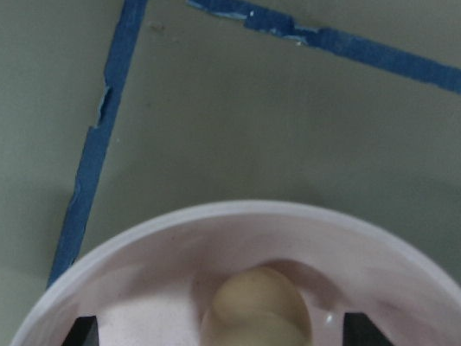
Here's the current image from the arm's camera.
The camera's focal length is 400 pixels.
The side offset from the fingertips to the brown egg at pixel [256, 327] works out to 1.3 centimeters right.
